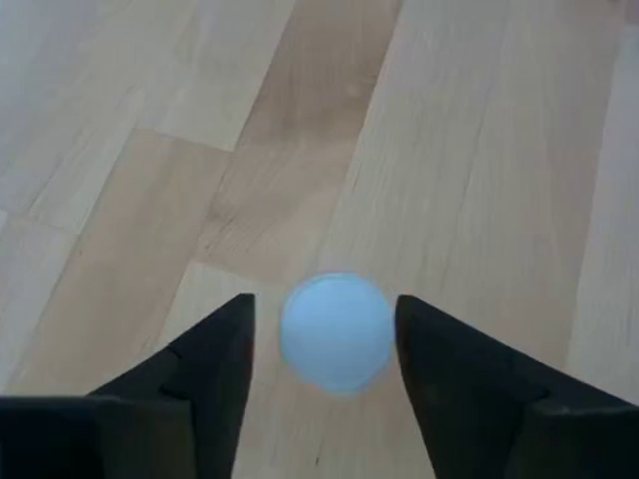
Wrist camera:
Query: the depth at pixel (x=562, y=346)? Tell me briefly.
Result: Somewhere near 6.1 in.
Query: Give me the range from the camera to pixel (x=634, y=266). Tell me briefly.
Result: Approximately 6.5 in.
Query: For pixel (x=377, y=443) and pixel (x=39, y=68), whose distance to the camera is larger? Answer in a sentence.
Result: I'd go with pixel (x=39, y=68).
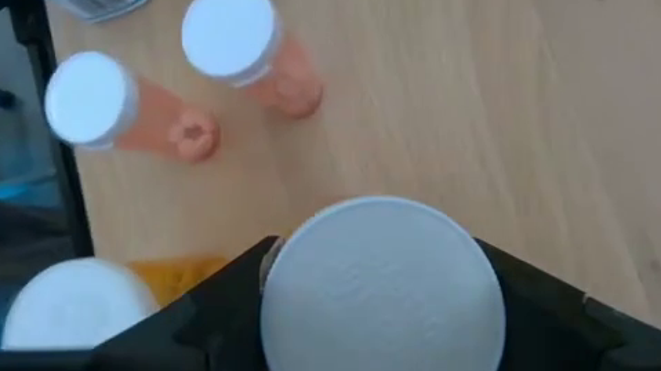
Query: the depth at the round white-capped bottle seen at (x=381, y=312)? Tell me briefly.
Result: Somewhere near 3.1 in.
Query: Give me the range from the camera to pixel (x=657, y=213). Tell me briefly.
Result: Approximately 7.3 in.
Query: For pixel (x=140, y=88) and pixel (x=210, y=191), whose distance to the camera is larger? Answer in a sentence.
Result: I'd go with pixel (x=210, y=191).
